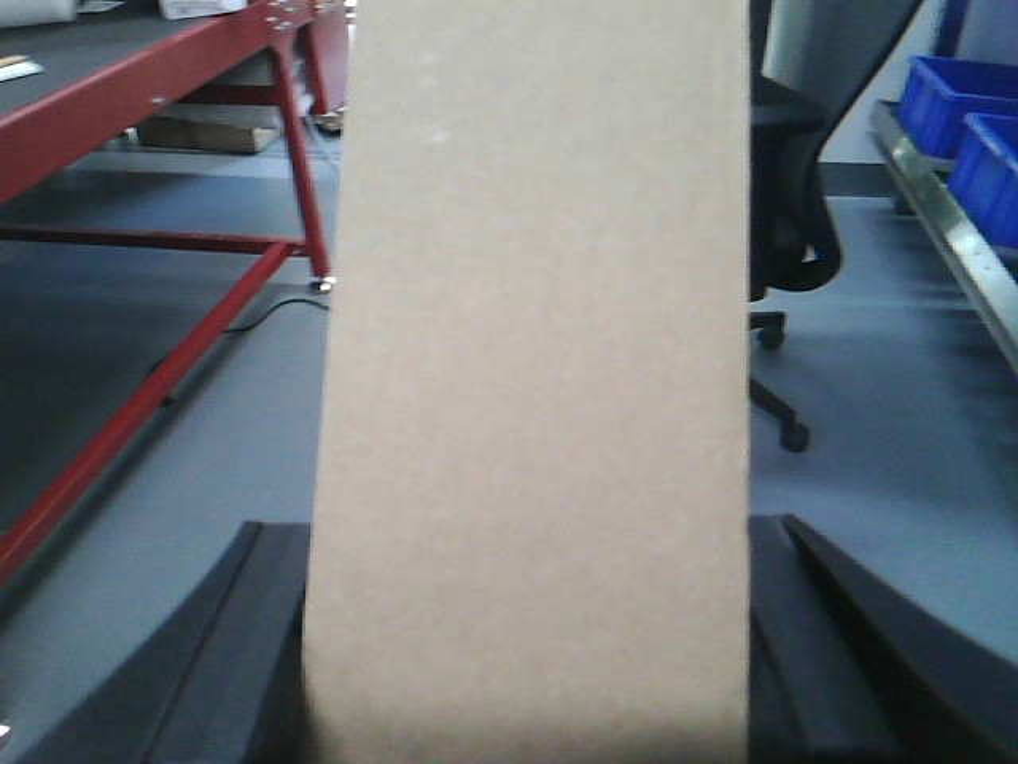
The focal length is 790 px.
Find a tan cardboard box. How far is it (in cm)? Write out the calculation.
Location: (533, 384)
Opposite edges: (328, 382), (745, 382)
Size in pixels = 745 − 328 = 417 px
True size ≈ 4.2 cm
Distance = focal length × true size ÷ size in pixels = 790 × 4.2 ÷ 417 = 8.0 cm
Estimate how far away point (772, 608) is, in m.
0.086
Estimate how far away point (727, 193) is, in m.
0.082
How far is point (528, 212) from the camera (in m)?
0.082
